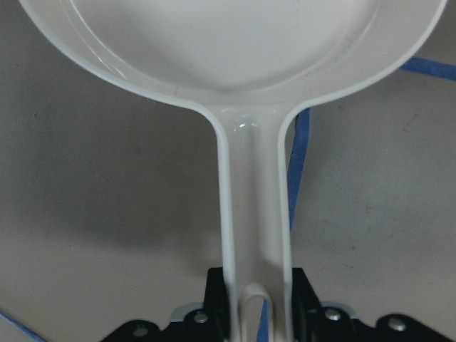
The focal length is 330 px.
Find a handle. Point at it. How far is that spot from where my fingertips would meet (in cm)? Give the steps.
Where the fingertips would meet: at (255, 290), depth ≈ 16.0 cm
Handle: at (251, 132), depth ≈ 15.1 cm
Forward = object depth - fingertip depth = 15.1 - 16.0 = -0.9 cm
Right of the fingertips ≈ -0.3 cm
Down from the fingertips ≈ -7.6 cm
Distance = sqrt(forward^2 + right^2 + down^2) = sqrt((-0.9)^2 + (-0.3)^2 + (-7.6)^2) = 7.7 cm
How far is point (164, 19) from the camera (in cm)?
19.4
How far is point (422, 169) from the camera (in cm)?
23.5
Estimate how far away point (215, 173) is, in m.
0.217
